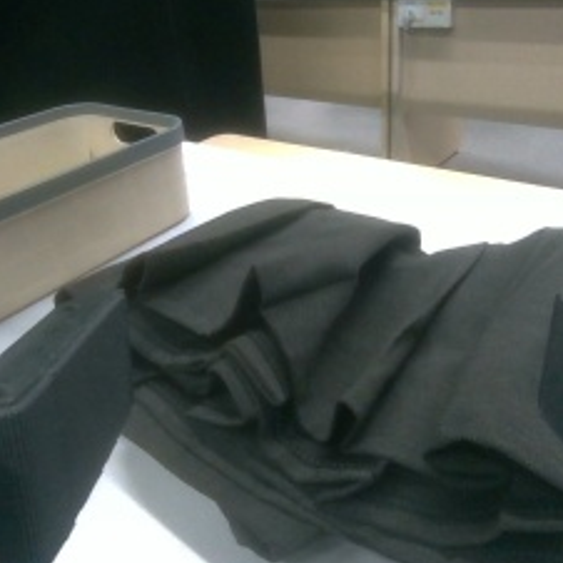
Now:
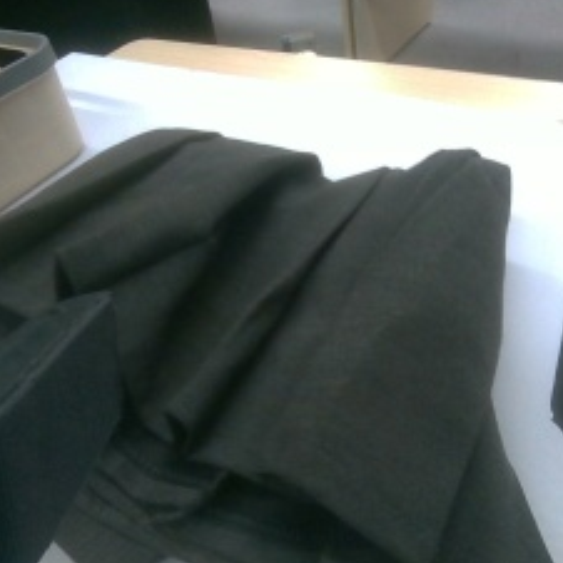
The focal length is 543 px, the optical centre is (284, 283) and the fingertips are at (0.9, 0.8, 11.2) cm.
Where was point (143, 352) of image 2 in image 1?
[307, 358]
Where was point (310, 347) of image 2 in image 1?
[455, 365]
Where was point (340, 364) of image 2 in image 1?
[499, 369]
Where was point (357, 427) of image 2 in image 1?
[526, 411]
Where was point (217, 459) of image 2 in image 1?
[377, 450]
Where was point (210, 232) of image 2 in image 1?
[357, 273]
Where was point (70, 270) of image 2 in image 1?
[262, 283]
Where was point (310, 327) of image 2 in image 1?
[443, 356]
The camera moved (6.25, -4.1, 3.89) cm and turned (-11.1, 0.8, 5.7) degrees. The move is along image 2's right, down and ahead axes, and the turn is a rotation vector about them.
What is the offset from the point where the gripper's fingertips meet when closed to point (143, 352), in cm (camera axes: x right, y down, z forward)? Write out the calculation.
Same point in image 1: (307, 358)
Lens distortion: small
With the camera's turn undone = (307, 358) rotated by (11.1, -0.8, -5.7) degrees = (301, 250)
Disparity in x = 301 − 143 = 158 px
Pixels from centre = 301 − 284 = 17 px
Depth = (focal length × move right − pixels from centre × move ahead) ÷ disparity = (543 × 6.25 − 17 × 3.89) ÷ 158 = (3393.75 − 66.13) ÷ 158 = 3327.62 ÷ 158 = 21.1 cm
Right of the camera = (x − centre x) × depth ÷ focal length = (143 − 284) × 21.1 ÷ 543 = -5.5 cm
Down from the camera = (y − centre y) × depth ÷ focal length = (352 − 283) × 21.1 ÷ 543 = 2.7 cm
From the fingertips = (right, down, depth) − fingertips = (-5.5, 2.7, 21.1) − (0.9, 0.8, 11.2) = (-6.4, 1.9, 9.9) cm
Between the fingers? no
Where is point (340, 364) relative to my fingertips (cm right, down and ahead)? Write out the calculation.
Same point in image 1: (499, 369)
Lens distortion: small
With the camera's turn undone = (499, 369) rotated by (11.1, -0.8, -5.7) degrees = (491, 242)
Disparity in x = 491 − 340 = 151 px
Pixels from centre = 491 − 284 = 207 px
Depth = (focal length × move right − pixels from centre × move ahead) ÷ disparity = (543 × 6.25 − 207 × 3.89) ÷ 151 = (3393.75 − 805.23) ÷ 151 = 2588.52 ÷ 151 = 17.1 cm
Right of the camera = (x − centre x) × depth ÷ focal length = (340 − 284) × 17.1 ÷ 543 = 1.8 cm
Down from the camera = (y − centre y) × depth ÷ focal length = (364 − 283) × 17.1 ÷ 543 = 2.6 cm
From the fingertips = (right, down, depth) − fingertips = (1.8, 2.6, 17.1) − (0.9, 0.8, 11.2) = (0.9, 1.8, 5.9) cm
Between the fingers? no
